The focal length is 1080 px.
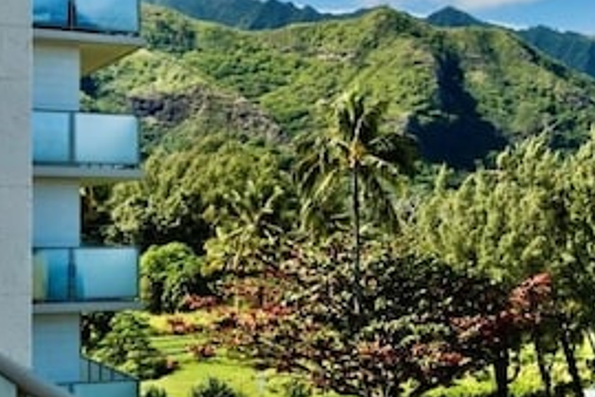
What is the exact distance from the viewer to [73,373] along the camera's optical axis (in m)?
9.61

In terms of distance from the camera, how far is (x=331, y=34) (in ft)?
139

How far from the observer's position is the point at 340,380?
699 inches

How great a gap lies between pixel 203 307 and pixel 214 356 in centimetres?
118

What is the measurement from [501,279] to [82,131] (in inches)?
419

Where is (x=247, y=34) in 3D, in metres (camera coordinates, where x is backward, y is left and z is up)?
(-42.91, 1.85, 6.28)

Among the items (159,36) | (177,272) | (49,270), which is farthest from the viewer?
(159,36)

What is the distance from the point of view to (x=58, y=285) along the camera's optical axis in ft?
29.9

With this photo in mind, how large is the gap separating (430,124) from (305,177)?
743 inches

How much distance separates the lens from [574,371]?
20.0 metres

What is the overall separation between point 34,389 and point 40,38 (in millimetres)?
8527

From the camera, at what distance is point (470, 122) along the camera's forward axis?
38.6 meters

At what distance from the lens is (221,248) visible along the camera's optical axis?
2282 centimetres

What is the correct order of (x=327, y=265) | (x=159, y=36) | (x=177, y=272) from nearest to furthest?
(x=327, y=265) < (x=177, y=272) < (x=159, y=36)

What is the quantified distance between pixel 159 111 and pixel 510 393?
1941 cm

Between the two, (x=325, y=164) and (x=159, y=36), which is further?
(x=159, y=36)

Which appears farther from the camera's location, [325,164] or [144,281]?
[144,281]

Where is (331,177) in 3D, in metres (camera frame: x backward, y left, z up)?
(-18.83, -0.60, 0.35)

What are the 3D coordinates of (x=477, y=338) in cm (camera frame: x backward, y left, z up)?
(-1817, -305, -238)

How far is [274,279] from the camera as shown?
1923 cm

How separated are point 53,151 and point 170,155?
2283cm

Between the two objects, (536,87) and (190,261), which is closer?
(190,261)

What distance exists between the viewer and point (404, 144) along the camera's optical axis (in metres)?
19.0
